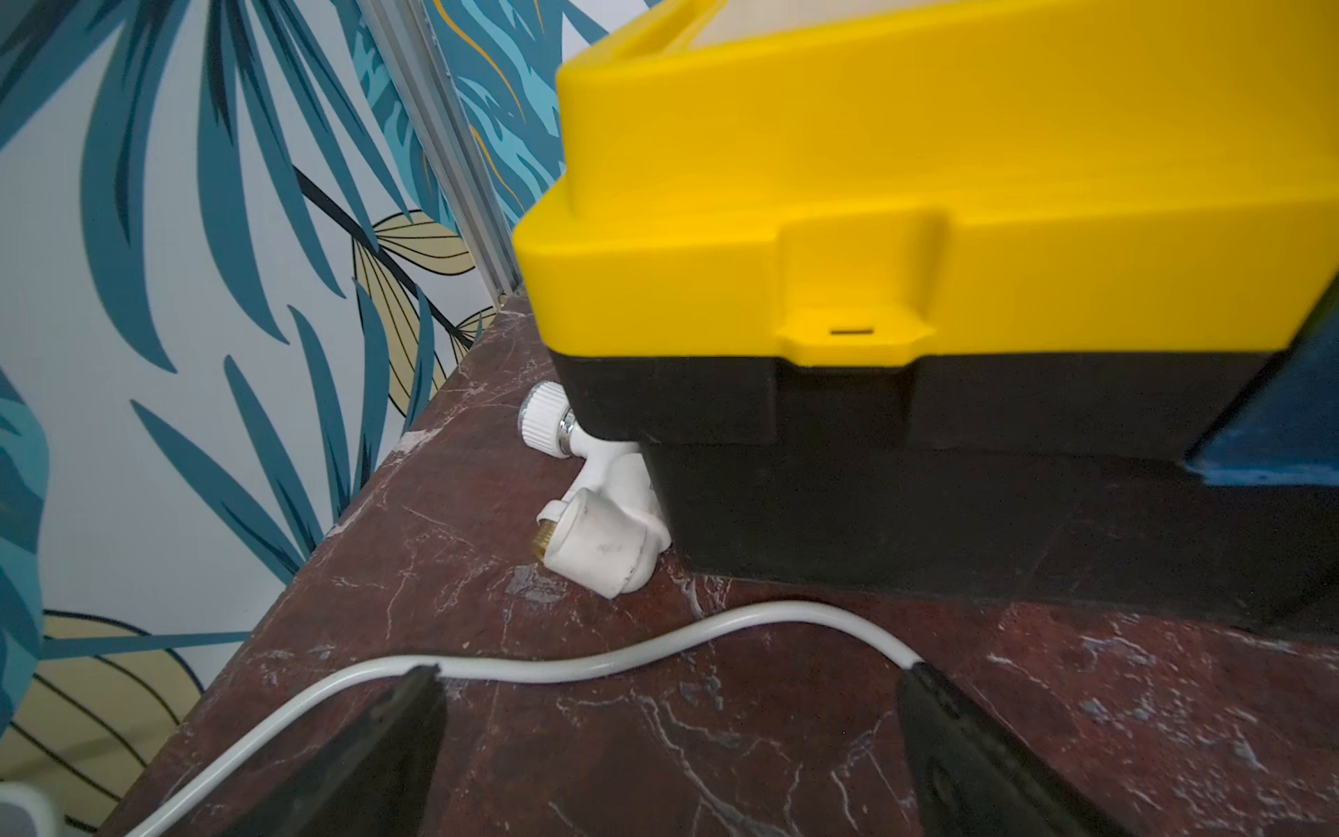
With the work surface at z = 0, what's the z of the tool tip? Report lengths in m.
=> The drop is 0.095 meters.
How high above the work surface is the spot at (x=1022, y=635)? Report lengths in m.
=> It's 0.000 meters up.
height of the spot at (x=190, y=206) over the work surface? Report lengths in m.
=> Its height is 0.143 meters.
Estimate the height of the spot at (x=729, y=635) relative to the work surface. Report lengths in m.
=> It's 0.000 meters up.
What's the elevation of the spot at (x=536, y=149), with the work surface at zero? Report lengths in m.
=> Its height is 0.092 meters.
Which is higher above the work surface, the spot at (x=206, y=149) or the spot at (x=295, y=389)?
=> The spot at (x=206, y=149) is higher.
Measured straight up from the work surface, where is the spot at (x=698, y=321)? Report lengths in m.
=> It's 0.140 meters up.
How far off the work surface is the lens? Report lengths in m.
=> The camera is at 0.196 meters.
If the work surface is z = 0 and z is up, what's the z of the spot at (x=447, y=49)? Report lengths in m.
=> Its height is 0.165 meters.
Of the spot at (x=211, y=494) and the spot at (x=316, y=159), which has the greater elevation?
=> It's the spot at (x=316, y=159).
